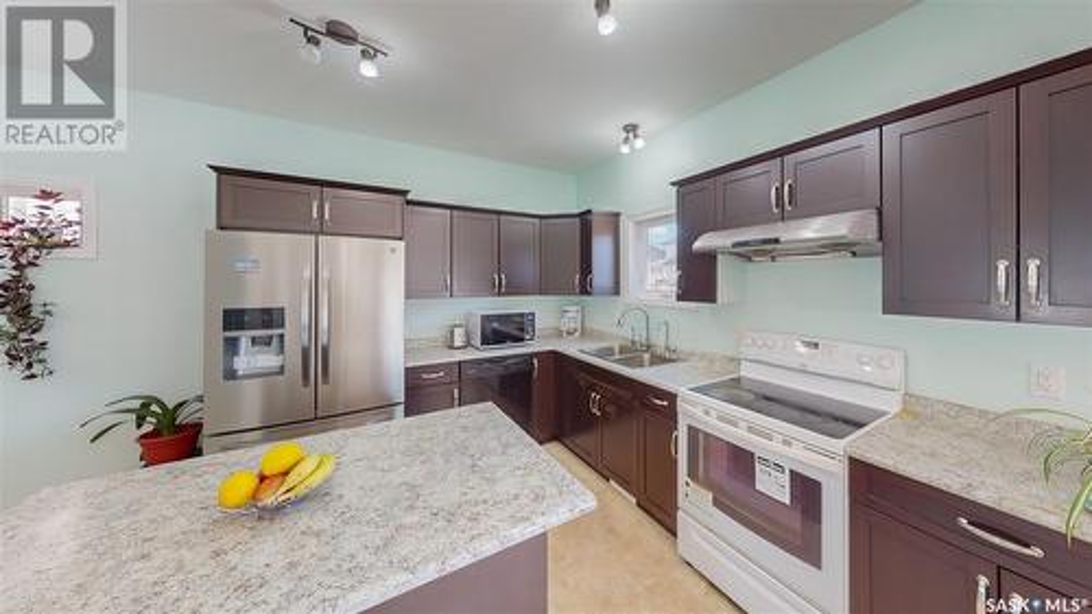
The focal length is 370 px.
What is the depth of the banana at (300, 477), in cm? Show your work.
Endpoints: (274, 497), (321, 454)
True size: about 16.1 cm
Size in the image = sqrt((321 - 274)^2 + (497 - 454)^2) = 64 px
Depth = focal length * true size / size in the image = 370 * 16.1 / 64 = 93.1 cm
